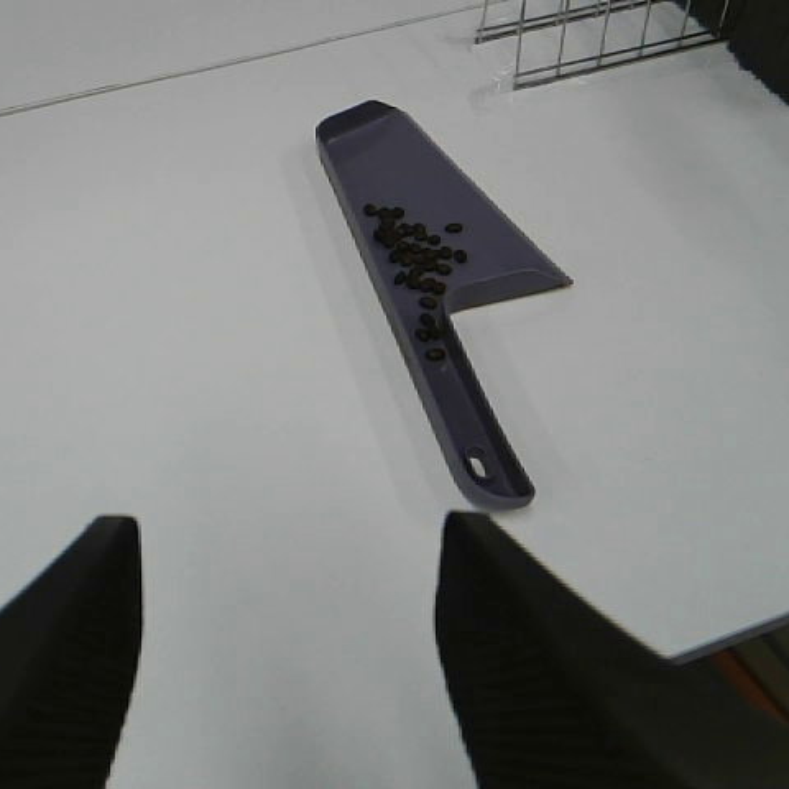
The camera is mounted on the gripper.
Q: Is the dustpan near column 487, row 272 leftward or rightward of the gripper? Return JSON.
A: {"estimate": "right"}
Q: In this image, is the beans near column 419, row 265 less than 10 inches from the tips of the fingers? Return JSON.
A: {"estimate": false}
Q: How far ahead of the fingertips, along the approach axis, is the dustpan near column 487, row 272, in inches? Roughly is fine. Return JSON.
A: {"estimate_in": 16}
